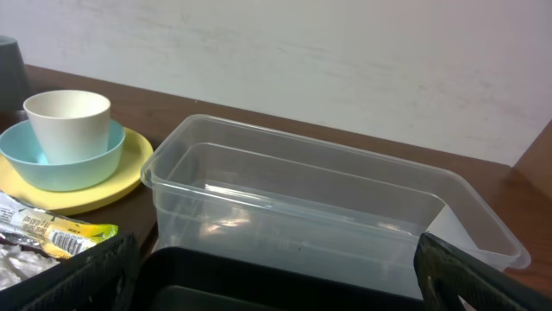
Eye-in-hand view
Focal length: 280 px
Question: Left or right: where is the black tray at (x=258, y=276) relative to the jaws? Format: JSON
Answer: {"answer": "left"}

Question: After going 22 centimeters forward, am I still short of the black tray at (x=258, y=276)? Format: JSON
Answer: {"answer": false}

